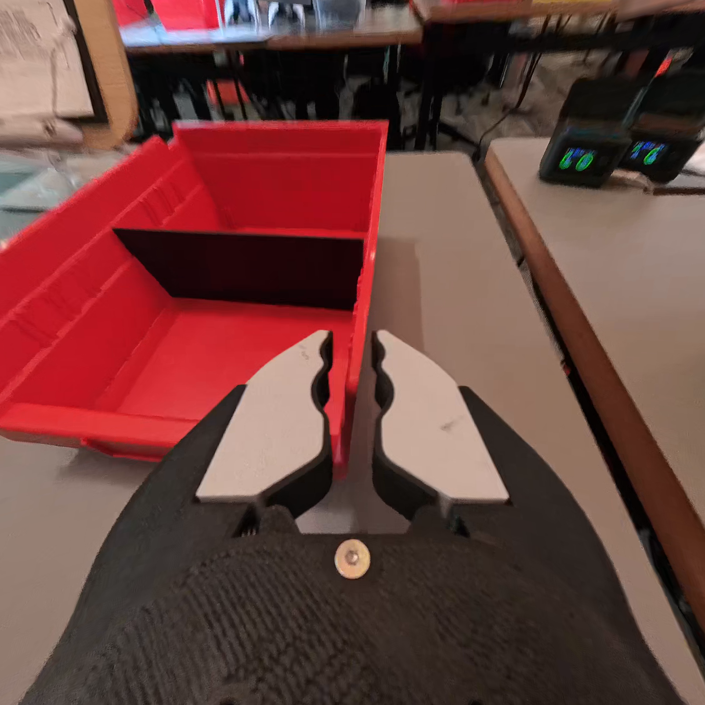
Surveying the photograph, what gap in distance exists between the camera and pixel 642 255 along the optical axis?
0.942 ft

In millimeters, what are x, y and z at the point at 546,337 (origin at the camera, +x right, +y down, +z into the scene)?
(164, -12, 250)

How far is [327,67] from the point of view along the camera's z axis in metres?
1.266

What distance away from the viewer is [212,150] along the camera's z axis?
0.300m

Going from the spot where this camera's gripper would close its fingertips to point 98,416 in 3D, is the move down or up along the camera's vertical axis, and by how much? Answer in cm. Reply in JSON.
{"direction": "down", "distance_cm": 4.2}

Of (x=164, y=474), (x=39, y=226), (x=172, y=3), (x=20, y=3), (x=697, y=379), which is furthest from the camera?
(x=172, y=3)

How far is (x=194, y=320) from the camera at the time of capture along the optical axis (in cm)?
26.9

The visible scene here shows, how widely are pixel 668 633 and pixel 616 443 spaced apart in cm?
9.9

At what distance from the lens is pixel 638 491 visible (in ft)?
0.606

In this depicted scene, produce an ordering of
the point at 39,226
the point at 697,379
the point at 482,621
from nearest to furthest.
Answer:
the point at 482,621 → the point at 39,226 → the point at 697,379

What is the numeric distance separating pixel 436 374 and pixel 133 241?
257 mm

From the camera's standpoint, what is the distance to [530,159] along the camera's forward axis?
42.0cm

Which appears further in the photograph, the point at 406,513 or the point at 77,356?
the point at 77,356

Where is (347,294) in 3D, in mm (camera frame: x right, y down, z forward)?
(-4, -50, 254)

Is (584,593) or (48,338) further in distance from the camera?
(48,338)

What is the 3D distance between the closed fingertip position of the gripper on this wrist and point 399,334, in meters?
0.120

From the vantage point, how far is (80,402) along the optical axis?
0.205 meters

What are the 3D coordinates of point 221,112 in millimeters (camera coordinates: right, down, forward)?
(-911, -1668, 2053)

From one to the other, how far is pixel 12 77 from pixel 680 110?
71.4 cm

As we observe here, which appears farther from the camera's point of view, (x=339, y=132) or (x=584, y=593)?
(x=339, y=132)

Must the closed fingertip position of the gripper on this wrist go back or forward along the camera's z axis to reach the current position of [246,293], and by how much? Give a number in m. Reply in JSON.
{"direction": "forward", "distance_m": 0.125}

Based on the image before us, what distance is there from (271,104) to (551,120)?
2385 millimetres

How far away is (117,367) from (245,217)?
0.216 metres

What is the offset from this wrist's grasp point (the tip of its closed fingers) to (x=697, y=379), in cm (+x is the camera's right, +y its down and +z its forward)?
(23.9, 2.7, 6.0)

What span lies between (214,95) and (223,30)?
112.2cm

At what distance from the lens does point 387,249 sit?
33.1 cm

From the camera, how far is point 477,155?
2.055 m
